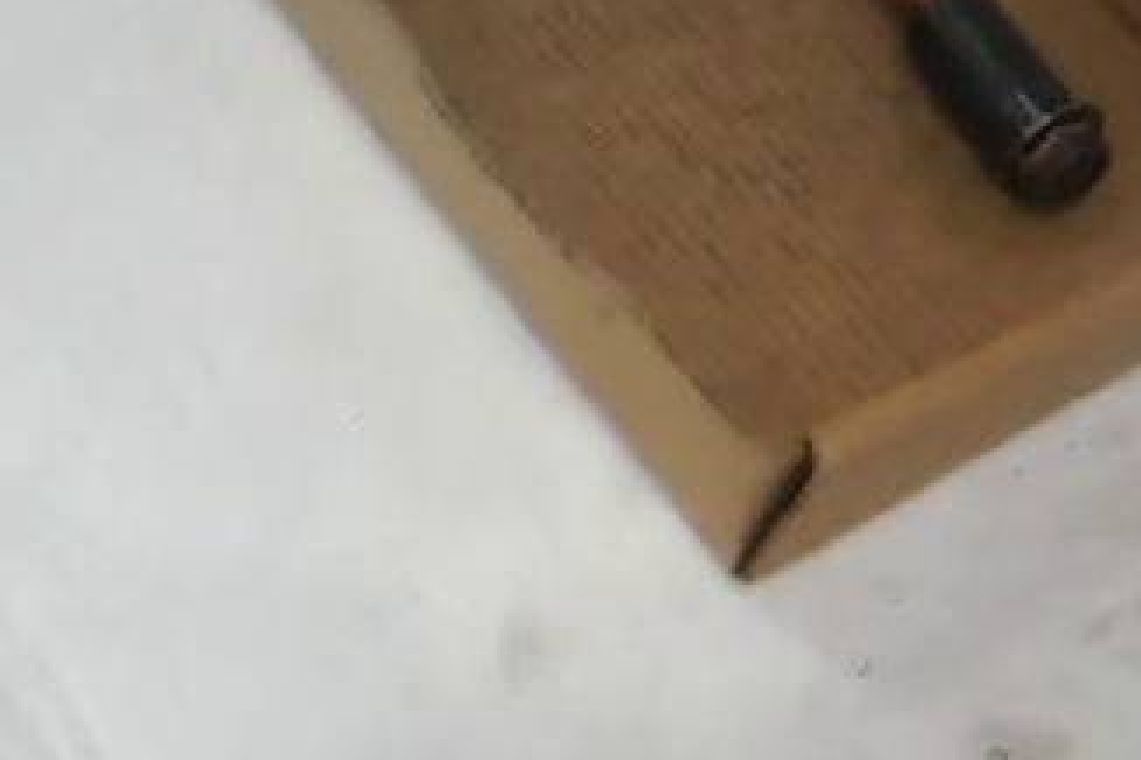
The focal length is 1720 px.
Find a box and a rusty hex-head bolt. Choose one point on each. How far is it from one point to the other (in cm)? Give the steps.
Box: pixel (603, 22), depth ≈ 31.1 cm
Rusty hex-head bolt: pixel (1037, 138), depth ≈ 30.0 cm
Offset across the image ≈ 7.9 cm
Depth offset = 31.1 − 30.0 = 1.1 cm
Total distance = √(offset across the image² + depth offset²) = √(7.9² + 1.1²) = 8.0 cm
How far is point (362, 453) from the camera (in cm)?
25.9
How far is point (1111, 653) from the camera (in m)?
0.269
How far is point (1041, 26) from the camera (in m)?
0.335
